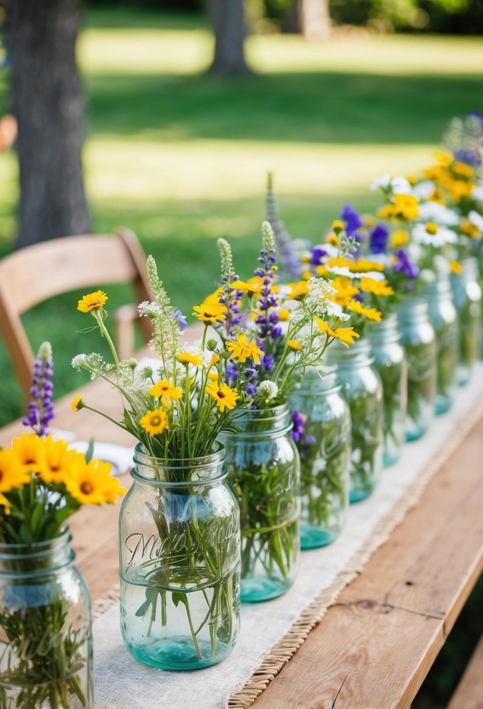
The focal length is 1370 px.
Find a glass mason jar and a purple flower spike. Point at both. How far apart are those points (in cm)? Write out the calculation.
Glass mason jar: pixel (178, 562), depth ≈ 113.0 cm
Purple flower spike: pixel (41, 392), depth ≈ 110.3 cm
Gap in the image plane ≈ 17.9 cm
Depth gap = 113.0 − 110.3 = 2.7 cm
Distance = √(gap in the image plane² + depth gap²) = √(17.9² + 2.7²) = 18.1 cm
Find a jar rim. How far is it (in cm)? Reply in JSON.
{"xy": [180, 461], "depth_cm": 111.6}
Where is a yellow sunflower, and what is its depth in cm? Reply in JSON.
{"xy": [94, 483], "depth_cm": 97.7}
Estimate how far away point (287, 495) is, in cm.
126.9
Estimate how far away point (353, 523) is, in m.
1.48
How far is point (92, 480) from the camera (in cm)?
97.8
